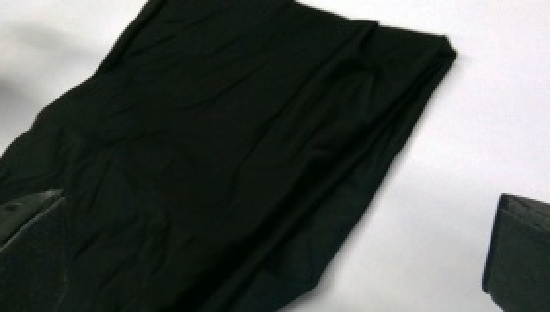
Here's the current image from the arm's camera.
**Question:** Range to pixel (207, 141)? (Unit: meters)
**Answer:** 0.24 meters

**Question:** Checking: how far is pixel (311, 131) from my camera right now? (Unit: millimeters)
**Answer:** 223 millimeters

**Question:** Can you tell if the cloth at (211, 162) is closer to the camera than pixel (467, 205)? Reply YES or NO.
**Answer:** NO

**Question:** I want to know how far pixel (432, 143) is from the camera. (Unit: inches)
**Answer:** 8 inches

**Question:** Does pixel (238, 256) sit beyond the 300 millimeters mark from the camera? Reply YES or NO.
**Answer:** NO

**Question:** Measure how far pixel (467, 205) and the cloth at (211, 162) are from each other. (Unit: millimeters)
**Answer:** 125 millimeters

